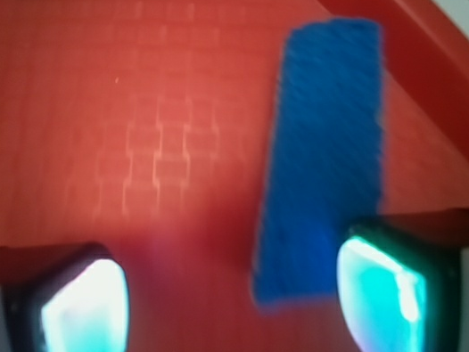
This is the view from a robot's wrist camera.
the blue sponge depth from viewpoint	103 millimeters
real length of the blue sponge	102 millimeters
the blue sponge width (real)	39 millimeters
